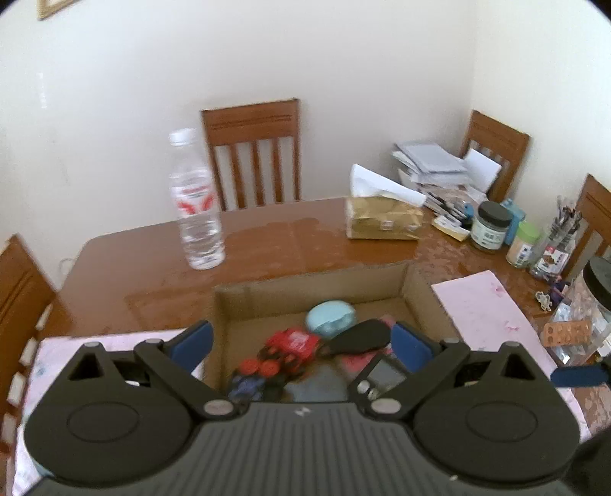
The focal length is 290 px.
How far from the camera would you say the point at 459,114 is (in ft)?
3.85

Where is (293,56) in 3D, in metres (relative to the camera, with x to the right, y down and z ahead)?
(-0.034, -0.776, 0.900)

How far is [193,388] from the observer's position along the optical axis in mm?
65

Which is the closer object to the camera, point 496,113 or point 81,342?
point 81,342

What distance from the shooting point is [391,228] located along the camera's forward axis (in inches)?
18.41

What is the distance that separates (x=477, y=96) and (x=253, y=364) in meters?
1.53

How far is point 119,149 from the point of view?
94.4 cm

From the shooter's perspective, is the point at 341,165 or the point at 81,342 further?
the point at 341,165

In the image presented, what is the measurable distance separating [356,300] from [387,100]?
108.9 centimetres

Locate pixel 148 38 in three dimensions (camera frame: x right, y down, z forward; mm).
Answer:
(-579, -823, 712)

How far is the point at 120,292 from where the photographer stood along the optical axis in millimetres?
399

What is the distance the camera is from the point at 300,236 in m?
0.50

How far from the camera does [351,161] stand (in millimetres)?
1236

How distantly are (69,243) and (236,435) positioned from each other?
1606mm

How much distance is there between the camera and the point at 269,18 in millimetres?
783

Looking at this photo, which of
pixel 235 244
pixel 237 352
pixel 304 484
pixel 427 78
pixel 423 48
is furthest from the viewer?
pixel 427 78

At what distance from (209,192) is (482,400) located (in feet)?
1.27

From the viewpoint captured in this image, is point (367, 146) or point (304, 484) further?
point (367, 146)

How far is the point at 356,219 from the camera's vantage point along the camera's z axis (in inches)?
18.22

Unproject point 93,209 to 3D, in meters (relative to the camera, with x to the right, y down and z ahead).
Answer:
(-0.979, -0.222, 1.056)

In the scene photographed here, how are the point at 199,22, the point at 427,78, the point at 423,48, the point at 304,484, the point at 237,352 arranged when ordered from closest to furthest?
the point at 304,484
the point at 237,352
the point at 199,22
the point at 423,48
the point at 427,78

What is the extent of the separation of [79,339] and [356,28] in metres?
1.30

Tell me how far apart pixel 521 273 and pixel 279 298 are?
434 mm
